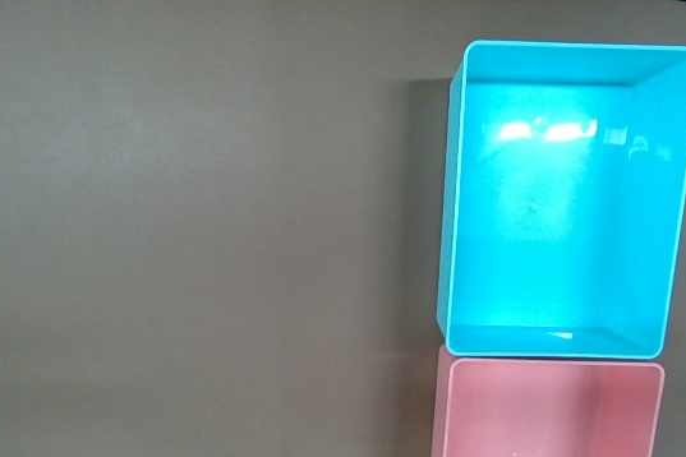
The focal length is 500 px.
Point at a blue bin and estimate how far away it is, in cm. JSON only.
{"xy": [571, 135], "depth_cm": 59.3}
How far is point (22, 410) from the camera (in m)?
0.650
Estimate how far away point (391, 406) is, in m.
0.654
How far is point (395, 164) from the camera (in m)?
0.598
